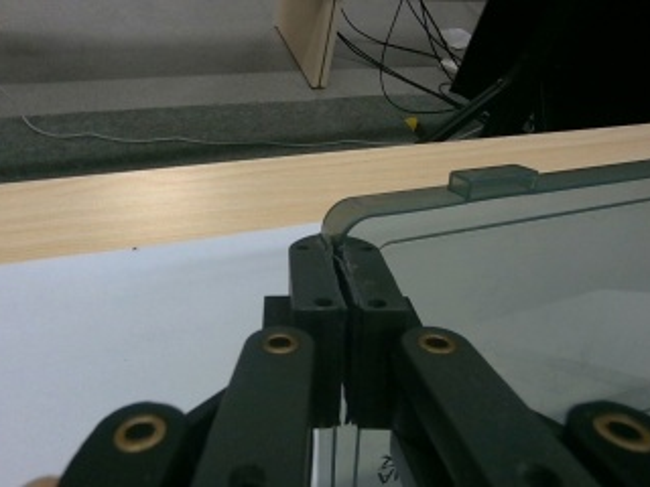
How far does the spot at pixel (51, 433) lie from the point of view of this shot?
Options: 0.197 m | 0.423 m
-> 0.197 m
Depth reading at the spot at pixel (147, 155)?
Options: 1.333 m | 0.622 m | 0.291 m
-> 1.333 m
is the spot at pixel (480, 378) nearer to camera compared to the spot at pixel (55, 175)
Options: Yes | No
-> Yes
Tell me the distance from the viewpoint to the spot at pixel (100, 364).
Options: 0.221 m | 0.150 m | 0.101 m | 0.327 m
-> 0.221 m
